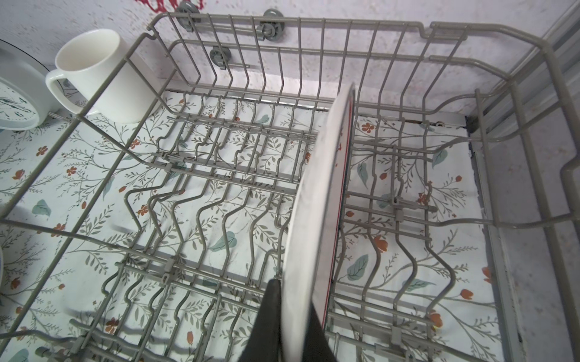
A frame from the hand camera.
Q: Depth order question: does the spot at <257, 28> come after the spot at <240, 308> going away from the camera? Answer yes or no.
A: Yes.
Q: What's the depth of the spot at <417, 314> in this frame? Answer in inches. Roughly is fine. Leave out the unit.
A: 8
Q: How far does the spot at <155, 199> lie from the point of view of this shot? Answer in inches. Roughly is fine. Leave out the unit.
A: 10
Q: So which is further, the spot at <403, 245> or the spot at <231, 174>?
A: spot at <231, 174>
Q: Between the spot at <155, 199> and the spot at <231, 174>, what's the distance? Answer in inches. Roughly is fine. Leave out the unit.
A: 4
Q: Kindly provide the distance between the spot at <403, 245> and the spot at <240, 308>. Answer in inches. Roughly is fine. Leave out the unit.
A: 7
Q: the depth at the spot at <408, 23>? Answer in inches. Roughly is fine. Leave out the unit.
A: 9
